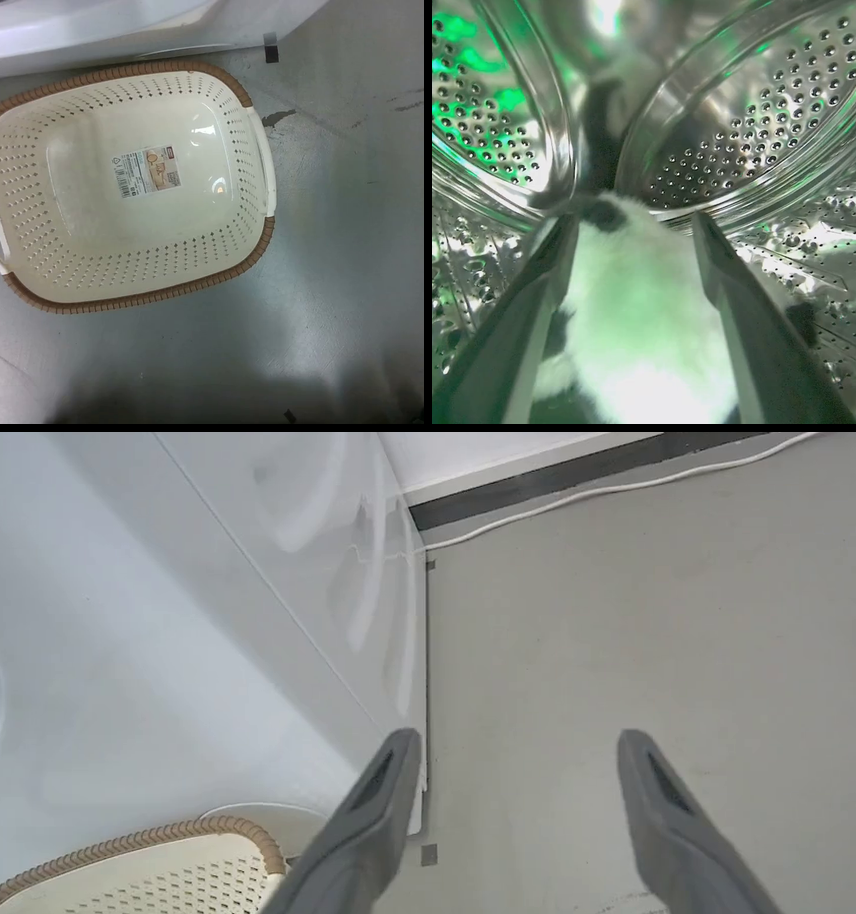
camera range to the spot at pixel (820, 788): 369 mm
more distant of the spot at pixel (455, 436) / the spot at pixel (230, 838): The spot at pixel (455, 436)
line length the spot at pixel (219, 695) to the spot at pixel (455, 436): 563 mm
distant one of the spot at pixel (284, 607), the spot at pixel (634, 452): The spot at pixel (634, 452)
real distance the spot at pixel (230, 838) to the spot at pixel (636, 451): 712 mm
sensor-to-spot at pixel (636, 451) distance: 706 mm
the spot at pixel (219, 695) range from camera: 301 mm
